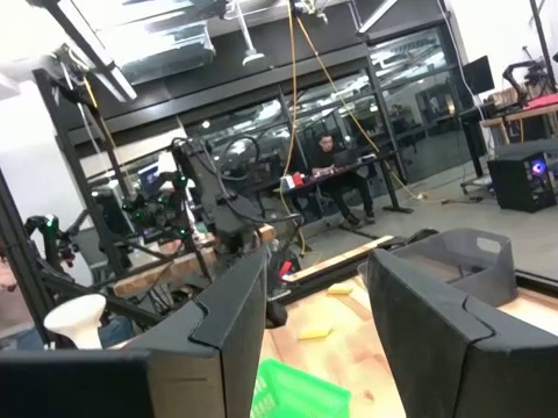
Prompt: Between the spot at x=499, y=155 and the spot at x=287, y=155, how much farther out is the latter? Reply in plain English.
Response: Compared with the spot at x=499, y=155, the spot at x=287, y=155 is farther from the lens by 132 cm.

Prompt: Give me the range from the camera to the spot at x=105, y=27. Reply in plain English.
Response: The spot at x=105, y=27 has a depth from the camera of 314 cm.

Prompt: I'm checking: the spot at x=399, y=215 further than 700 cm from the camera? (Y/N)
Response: N.

